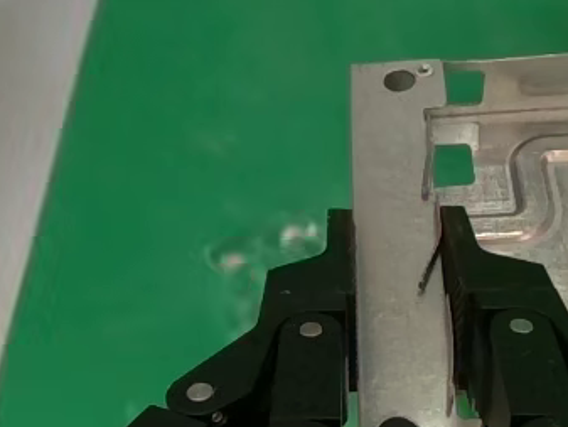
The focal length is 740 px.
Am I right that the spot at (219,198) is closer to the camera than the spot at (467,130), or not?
no
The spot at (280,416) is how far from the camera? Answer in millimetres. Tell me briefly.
Close to 102 mm.
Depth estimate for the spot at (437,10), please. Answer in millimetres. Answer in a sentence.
I'd say 255 mm.
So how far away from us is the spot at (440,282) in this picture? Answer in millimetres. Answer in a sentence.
That's 149 mm.
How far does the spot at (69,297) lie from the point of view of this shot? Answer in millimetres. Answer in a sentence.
That's 259 mm.
